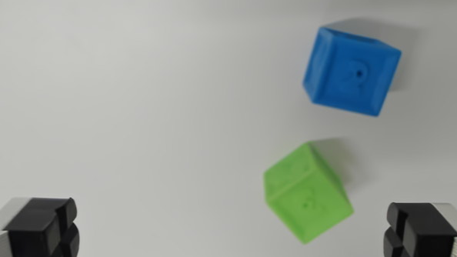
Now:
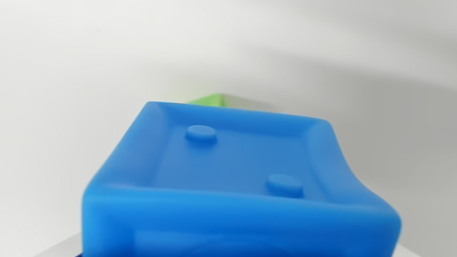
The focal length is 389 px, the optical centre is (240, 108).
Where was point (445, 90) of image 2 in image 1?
[454, 85]
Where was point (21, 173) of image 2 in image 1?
[202, 227]
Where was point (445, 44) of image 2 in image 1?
[442, 58]
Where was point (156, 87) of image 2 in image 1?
[264, 150]
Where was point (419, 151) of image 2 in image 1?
[452, 130]
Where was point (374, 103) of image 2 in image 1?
[408, 111]
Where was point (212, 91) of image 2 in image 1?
[300, 140]
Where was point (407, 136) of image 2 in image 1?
[439, 123]
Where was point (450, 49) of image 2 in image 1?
[447, 60]
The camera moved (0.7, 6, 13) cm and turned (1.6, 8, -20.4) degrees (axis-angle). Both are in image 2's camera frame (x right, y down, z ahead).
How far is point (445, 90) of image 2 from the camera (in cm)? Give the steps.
Same point in image 1: (454, 85)
Lens distortion: small
Corrected for the turn = (454, 85) rotated by (-1.6, -8, 20.4) degrees = (382, 159)
Disparity in y = 159 − 90 = 69 px
Pixels from centre = 159 − 108 = 51 px
Depth = (focal length × move down − pixels from centre × move ahead) ÷ disparity = (389 × 6 − 51 × 13) ÷ 69 = (2334 − 663) ÷ 69 = 1671 ÷ 69 = 24.2 cm
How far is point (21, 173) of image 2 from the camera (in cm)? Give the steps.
Same point in image 1: (202, 227)
Lens distortion: small
Corrected for the turn = (202, 227) rotated by (-1.6, -8, 20.4) degrees = (103, 211)
Disparity in x = 103 − 21 = 82 px
Pixels from centre = 103 − 240 = -137 px
Depth = (focal length × move right − pixels from centre × move ahead) ÷ disparity = (389 × 0.7 − (-137) × 13) ÷ 82 = (272.3 − (-1781)) ÷ 82 = 2053.3 ÷ 82 = 25.0 cm
